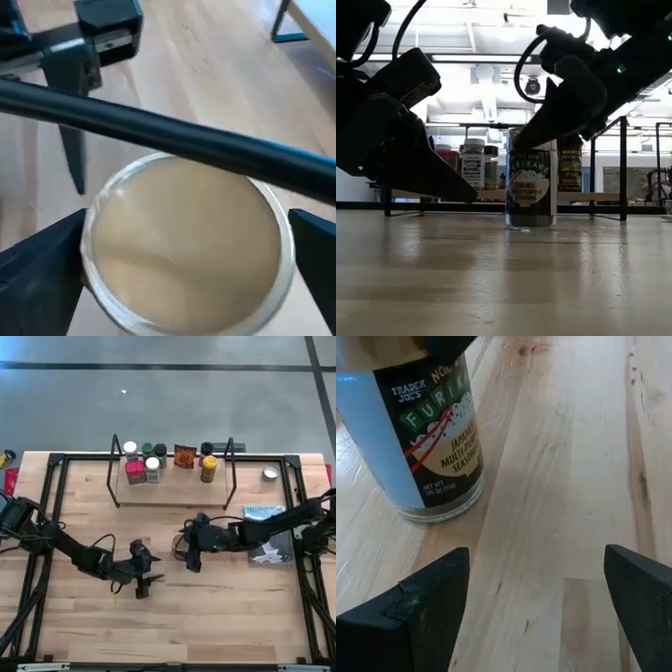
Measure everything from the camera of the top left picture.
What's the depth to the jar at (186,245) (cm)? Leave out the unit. 9.3
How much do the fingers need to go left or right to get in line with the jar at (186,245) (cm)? 0.4 to the left
